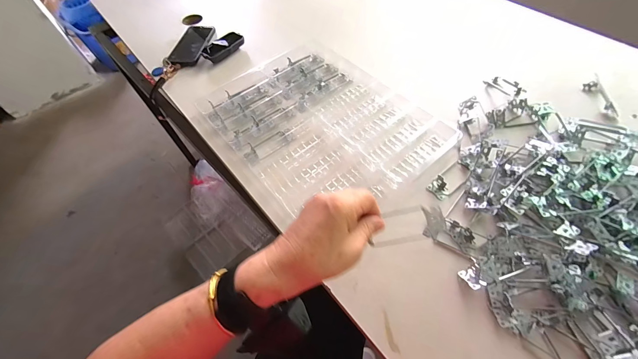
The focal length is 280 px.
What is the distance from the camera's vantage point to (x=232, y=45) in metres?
0.682

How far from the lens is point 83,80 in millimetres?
1666

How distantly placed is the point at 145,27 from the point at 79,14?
1229 millimetres

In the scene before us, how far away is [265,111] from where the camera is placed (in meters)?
0.586

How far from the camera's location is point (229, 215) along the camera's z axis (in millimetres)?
1210

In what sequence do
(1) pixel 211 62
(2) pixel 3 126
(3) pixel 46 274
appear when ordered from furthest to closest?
(2) pixel 3 126 → (3) pixel 46 274 → (1) pixel 211 62

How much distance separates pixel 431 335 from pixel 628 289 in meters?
0.257

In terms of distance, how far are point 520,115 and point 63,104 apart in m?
2.294

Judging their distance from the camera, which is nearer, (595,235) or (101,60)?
(595,235)

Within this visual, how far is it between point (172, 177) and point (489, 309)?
1443 millimetres

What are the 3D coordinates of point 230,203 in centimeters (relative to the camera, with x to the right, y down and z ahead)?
(-39.3, 10.8, 121.8)

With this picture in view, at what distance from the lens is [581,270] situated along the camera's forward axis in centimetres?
37.2

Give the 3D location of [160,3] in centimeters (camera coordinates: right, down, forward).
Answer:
(-54.0, -60.1, 94.1)

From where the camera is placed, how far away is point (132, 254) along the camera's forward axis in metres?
1.261

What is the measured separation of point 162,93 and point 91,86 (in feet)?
5.036

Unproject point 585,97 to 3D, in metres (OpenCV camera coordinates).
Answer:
(0.545, -0.167, 0.564)

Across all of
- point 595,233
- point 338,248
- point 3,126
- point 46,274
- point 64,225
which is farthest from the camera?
point 3,126

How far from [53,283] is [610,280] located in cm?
167.9

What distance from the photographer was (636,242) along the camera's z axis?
15.83 inches

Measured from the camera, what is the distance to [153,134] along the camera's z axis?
1493 mm

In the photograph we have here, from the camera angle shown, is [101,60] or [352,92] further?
[101,60]

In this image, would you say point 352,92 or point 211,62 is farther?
point 211,62

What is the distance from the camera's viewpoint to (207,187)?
49.21 inches
